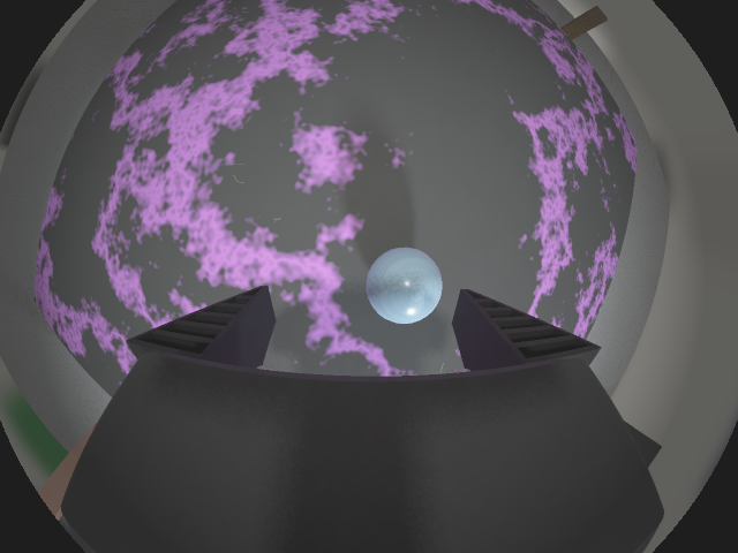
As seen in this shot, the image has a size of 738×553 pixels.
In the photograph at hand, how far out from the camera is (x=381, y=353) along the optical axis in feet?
0.720

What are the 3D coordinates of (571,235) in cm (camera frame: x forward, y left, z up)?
(24.5, -26.7, 5.4)

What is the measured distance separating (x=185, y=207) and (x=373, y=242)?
0.169 m

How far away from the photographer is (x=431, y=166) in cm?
19.9

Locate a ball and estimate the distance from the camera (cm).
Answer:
[404, 285], 15.4 cm

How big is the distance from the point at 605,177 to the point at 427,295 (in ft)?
1.342

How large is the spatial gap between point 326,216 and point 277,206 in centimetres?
4.1

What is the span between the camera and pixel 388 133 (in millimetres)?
188

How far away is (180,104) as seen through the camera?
14.5cm

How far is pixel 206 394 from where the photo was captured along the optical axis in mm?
26

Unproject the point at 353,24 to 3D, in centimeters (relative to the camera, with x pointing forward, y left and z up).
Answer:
(15.9, 1.6, 26.1)

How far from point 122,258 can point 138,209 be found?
0.054 metres

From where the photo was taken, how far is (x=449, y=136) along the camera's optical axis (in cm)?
19.7

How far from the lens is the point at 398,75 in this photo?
0.585ft

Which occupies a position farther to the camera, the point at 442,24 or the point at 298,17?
the point at 442,24

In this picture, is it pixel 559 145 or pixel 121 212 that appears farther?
pixel 559 145

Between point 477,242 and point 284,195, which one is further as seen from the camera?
point 477,242

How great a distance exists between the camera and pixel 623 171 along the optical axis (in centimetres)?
26.1
